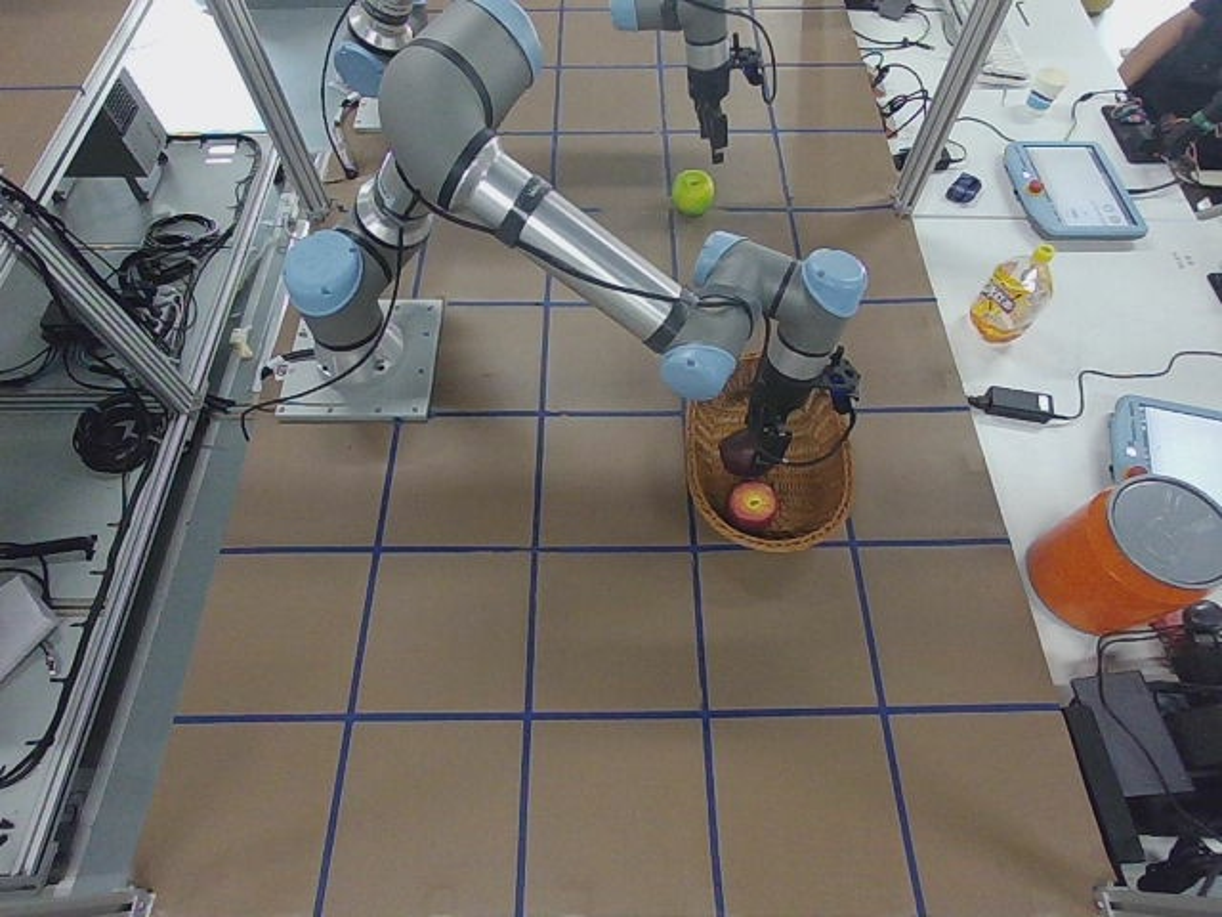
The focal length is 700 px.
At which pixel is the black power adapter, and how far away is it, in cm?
(1024, 405), 126.0 cm
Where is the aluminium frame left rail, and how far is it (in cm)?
(92, 293), 159.9 cm
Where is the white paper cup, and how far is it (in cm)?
(1051, 83), 163.8 cm
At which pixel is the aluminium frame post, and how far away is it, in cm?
(963, 85), 117.1 cm
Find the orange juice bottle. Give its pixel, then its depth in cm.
(1018, 289), 125.8 cm
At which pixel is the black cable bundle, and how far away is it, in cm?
(121, 432), 198.5 cm
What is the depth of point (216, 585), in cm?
103.4
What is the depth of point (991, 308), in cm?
130.8
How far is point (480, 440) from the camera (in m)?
1.155
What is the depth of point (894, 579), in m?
1.032
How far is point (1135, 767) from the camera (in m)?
0.903
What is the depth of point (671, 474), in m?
1.121
